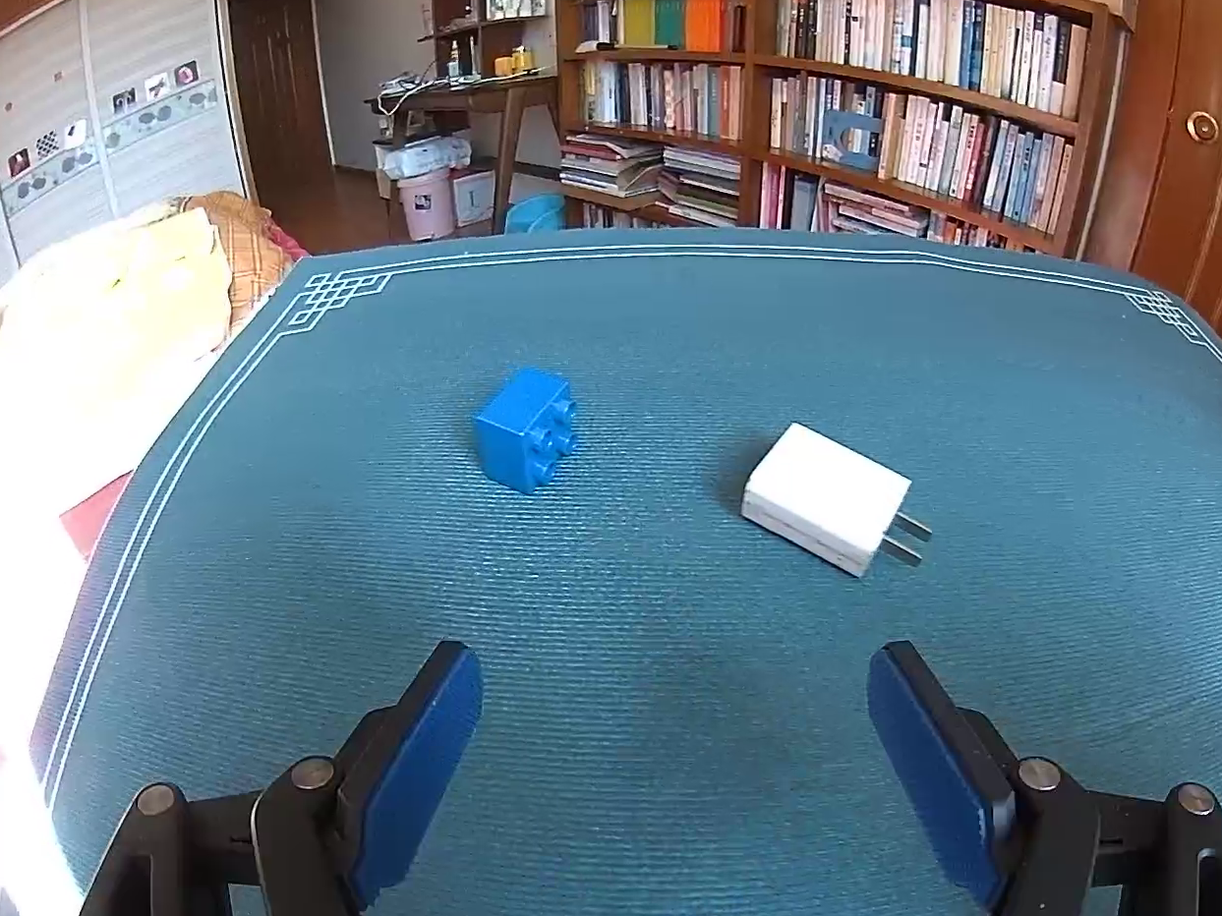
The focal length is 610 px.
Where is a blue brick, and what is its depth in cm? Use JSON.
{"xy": [526, 429], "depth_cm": 19.4}
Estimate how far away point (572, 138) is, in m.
1.742
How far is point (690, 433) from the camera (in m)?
0.245
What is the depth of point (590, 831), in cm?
13.7
